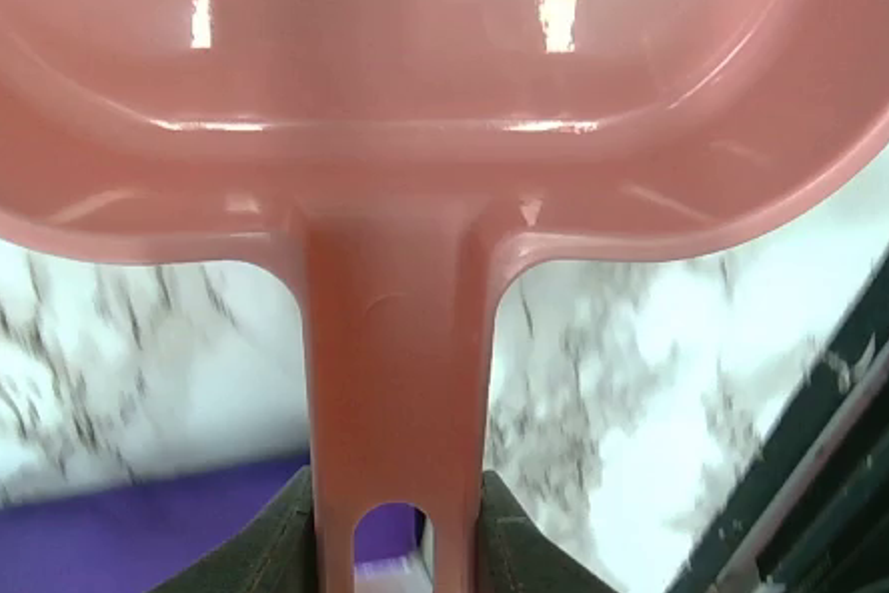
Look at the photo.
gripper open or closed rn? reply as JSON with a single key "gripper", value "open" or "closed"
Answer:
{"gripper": "closed"}
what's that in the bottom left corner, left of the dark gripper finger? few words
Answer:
flat purple object, partly in view
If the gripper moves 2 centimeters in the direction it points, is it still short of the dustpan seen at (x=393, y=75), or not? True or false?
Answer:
True.
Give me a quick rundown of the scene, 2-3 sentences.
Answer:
A glossy pinkish-red plastic item, like a dustpan, fills the upper part of the view, with its handle running down between two dark gripper fingers. Behind it is a white surface with grey marble-like veining. There's something purple at the lower left and a dark object with a lighter strip at the lower right.
